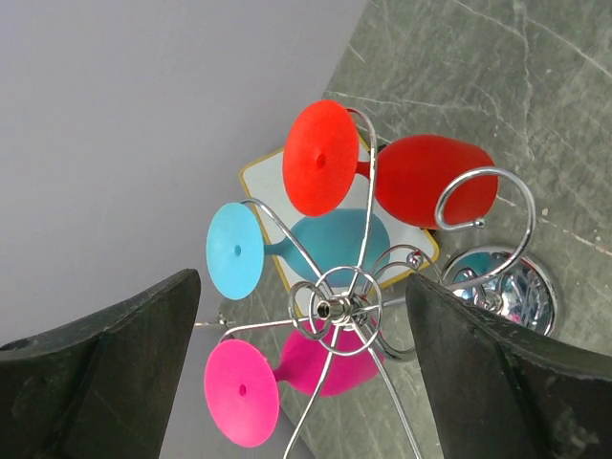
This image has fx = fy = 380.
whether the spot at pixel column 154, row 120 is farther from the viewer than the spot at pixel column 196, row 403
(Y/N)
N
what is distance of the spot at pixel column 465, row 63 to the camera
about 53.6 cm
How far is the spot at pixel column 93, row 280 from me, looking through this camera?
about 64.0 cm
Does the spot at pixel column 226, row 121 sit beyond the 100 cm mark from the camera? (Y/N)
N
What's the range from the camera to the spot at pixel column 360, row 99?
about 66.0 cm
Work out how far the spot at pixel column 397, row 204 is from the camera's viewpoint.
about 28.5 cm
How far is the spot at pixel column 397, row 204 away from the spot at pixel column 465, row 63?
about 37.2 cm
